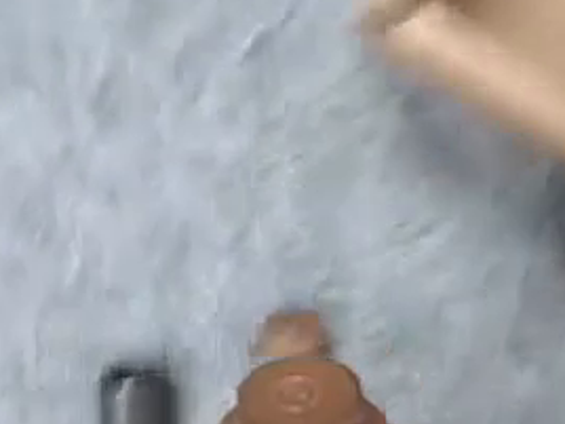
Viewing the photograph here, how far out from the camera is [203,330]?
24.4 centimetres

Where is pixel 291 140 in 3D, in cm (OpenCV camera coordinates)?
(0.2, -1.7, 23.8)

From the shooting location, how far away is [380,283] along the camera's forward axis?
24.7cm

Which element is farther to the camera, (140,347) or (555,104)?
(140,347)

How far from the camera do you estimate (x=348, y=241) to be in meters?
0.244

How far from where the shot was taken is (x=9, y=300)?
0.237 meters

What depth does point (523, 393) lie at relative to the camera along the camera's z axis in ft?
0.846

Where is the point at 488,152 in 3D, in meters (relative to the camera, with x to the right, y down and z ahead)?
(0.052, -0.015, 0.243)

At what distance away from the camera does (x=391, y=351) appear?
251mm

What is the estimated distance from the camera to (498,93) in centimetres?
15.6

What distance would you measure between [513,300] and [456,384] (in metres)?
0.028

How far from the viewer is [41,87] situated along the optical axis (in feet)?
0.752

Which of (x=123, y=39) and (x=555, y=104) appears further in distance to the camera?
(x=123, y=39)

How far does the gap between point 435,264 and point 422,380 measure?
32mm

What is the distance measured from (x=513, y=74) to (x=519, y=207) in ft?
0.321

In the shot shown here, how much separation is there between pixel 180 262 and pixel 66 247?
28 mm

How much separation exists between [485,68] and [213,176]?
0.098m

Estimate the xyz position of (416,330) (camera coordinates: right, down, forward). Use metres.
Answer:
(0.036, 0.031, 0.251)

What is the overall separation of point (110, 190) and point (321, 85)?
57 mm

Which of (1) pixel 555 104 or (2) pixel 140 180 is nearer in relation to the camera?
(1) pixel 555 104

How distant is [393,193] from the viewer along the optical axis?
24.3 centimetres
